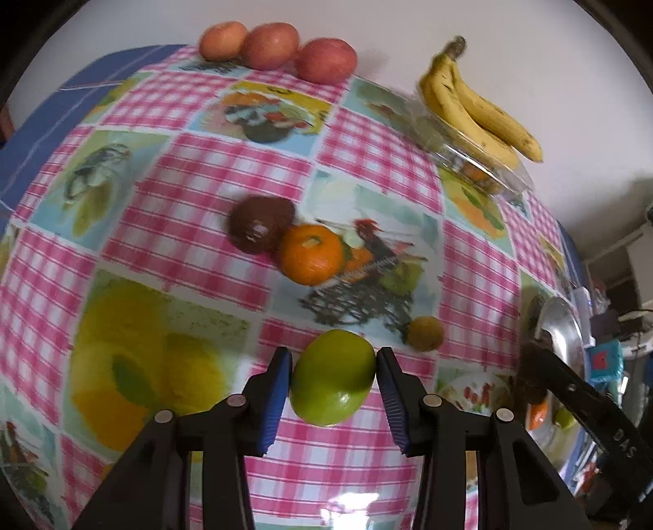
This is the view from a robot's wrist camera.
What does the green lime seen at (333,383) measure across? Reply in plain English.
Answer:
I'd put it at 3.7 centimeters.
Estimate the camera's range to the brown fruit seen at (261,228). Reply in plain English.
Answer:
It's about 12.7 centimeters away.
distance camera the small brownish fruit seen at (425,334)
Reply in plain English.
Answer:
The camera is 15.0 centimeters from the small brownish fruit seen at (425,334).
